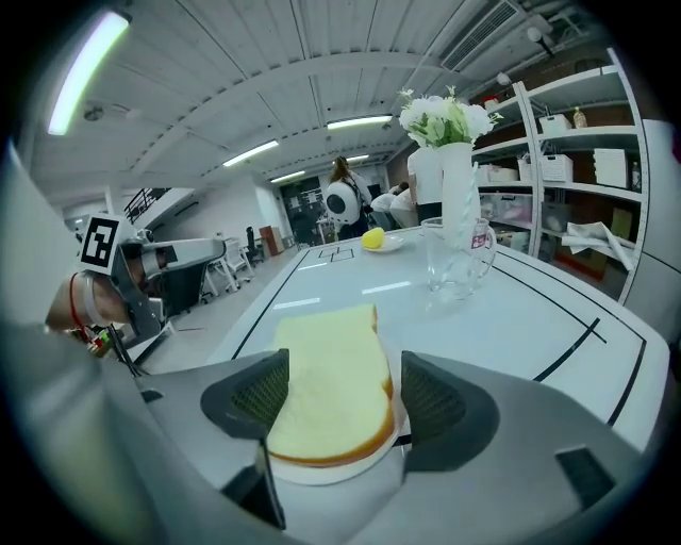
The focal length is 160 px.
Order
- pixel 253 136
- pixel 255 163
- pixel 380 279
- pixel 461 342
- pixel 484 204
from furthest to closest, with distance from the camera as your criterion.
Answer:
pixel 255 163 → pixel 253 136 → pixel 484 204 → pixel 380 279 → pixel 461 342

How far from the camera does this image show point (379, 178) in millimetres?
5653

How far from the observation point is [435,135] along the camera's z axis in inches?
9.53

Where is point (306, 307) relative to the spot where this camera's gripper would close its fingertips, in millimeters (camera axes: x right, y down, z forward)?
(-59, 7, 178)

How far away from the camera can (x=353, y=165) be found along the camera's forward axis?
5368 millimetres

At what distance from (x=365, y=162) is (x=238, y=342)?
22.237 ft

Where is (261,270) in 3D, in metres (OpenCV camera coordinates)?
(-2.119, -0.081, 3.900)

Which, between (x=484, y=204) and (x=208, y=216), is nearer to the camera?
(x=484, y=204)

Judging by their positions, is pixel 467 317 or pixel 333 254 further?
pixel 333 254

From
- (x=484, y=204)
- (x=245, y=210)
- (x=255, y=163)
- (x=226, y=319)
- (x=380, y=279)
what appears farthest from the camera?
(x=245, y=210)

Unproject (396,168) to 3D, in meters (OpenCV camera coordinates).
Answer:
(2.009, -3.976, 5.271)

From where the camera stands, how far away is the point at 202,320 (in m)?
2.114

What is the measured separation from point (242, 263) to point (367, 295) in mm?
3567

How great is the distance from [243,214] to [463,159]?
20.077ft

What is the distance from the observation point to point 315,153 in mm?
4435

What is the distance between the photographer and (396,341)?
0.172m

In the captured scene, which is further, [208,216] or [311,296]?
[208,216]

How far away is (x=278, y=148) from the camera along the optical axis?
3.426 meters

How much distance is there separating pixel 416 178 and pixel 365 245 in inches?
66.16

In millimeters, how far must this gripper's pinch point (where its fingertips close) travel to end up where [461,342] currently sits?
142

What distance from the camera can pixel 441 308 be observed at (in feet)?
0.656

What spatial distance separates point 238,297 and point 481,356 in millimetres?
3249

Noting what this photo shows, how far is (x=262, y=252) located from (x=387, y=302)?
225.46 inches

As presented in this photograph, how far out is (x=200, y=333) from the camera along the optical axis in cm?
181.1

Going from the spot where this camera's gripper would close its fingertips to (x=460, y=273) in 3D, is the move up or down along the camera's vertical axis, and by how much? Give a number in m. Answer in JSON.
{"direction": "up", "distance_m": 0.054}

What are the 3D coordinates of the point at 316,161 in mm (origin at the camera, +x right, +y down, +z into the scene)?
(-912, -3884, 4833)

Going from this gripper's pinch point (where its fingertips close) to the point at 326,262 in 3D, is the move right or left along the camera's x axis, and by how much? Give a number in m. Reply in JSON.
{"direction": "left", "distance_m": 0.046}
